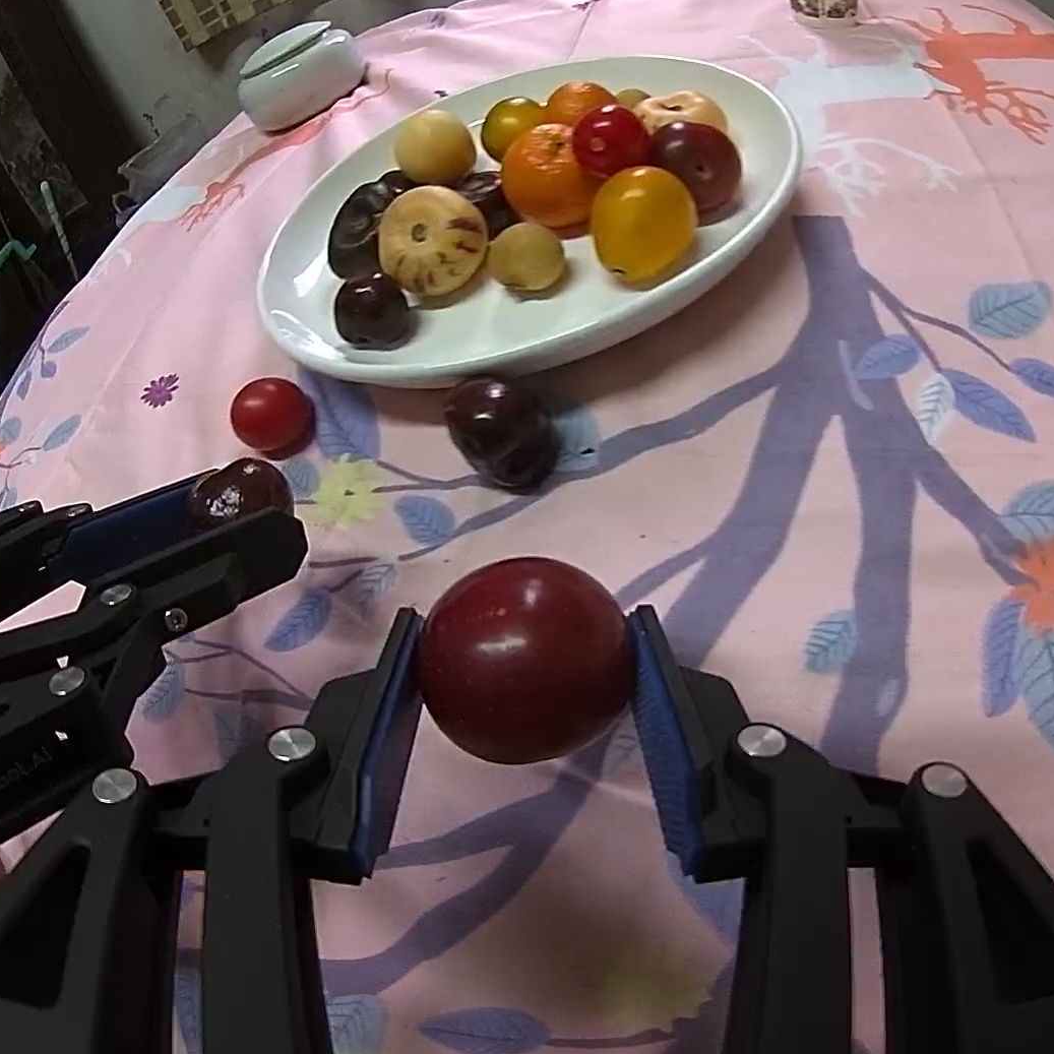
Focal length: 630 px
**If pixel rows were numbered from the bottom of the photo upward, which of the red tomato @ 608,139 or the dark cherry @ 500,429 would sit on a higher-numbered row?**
the red tomato

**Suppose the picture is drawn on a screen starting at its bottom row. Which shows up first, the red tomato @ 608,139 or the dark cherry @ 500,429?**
the dark cherry

